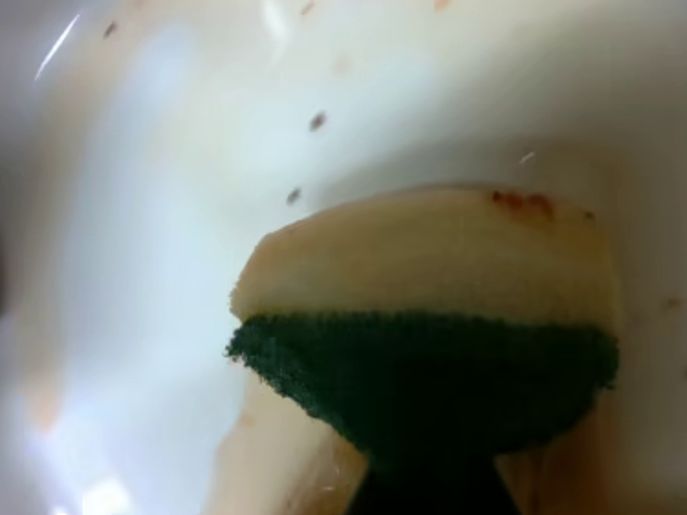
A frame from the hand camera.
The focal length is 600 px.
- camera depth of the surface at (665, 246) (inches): 3
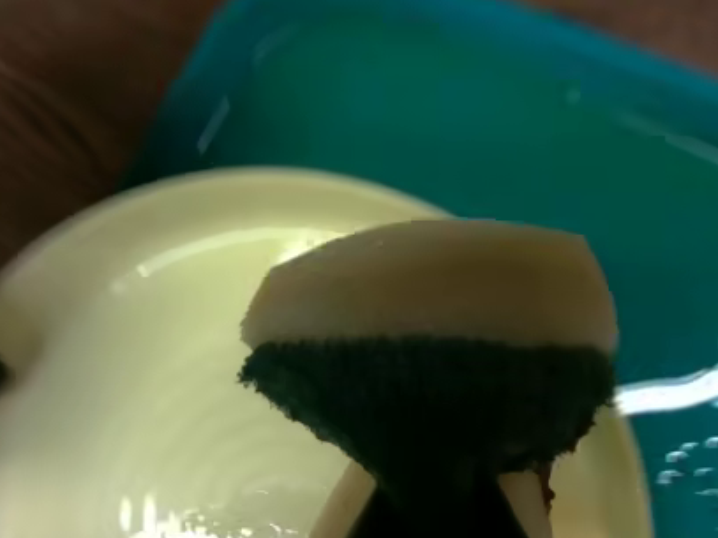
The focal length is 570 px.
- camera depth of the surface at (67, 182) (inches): 9
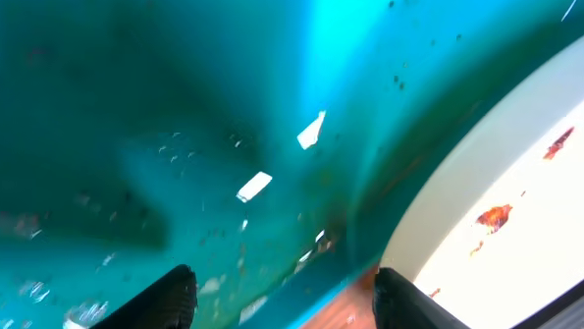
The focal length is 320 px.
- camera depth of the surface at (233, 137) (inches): 4
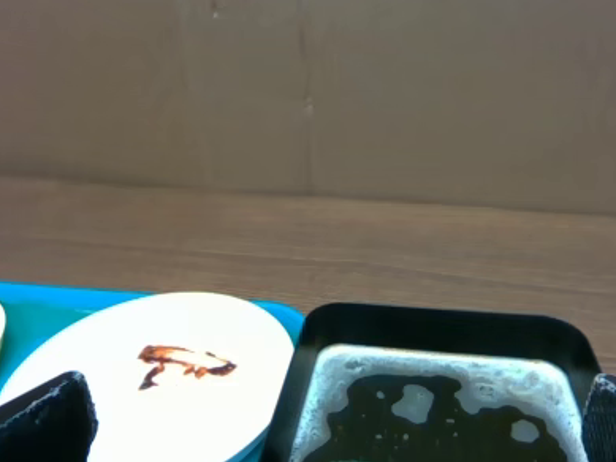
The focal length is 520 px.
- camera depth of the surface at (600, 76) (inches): 20
